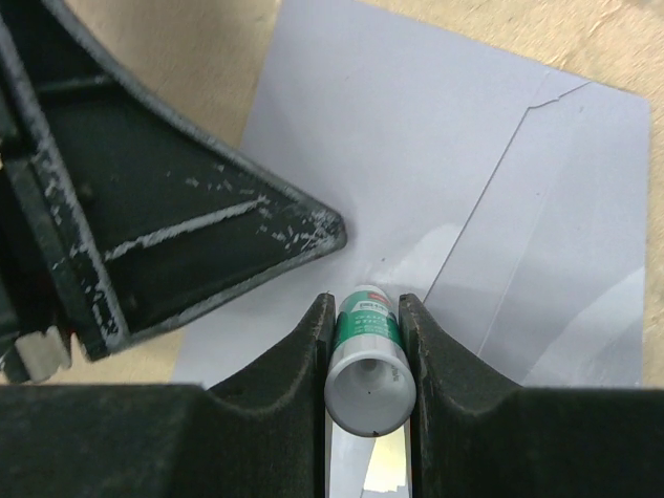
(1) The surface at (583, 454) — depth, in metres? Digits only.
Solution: 0.031
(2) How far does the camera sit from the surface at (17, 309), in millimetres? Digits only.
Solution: 93
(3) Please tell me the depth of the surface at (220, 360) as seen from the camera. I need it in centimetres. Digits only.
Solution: 18.8
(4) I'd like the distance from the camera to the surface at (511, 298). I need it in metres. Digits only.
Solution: 0.160
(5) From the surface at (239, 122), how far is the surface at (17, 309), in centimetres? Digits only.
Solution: 10.3
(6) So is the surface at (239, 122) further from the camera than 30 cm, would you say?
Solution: No.
